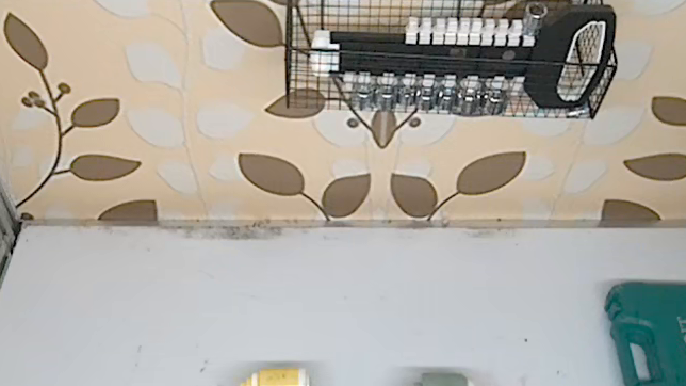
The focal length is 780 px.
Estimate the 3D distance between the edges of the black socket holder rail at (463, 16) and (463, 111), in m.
0.108
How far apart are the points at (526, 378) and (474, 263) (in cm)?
23.4
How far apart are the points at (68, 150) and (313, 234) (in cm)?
38.5
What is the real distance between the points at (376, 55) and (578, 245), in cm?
52.7
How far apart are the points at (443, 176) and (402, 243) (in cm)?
12.0
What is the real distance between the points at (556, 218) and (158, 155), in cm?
63.0
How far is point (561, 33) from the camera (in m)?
0.827
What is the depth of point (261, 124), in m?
1.113
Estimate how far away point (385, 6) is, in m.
0.948
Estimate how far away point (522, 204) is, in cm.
123.8
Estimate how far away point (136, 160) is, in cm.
117.6
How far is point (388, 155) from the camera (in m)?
1.164
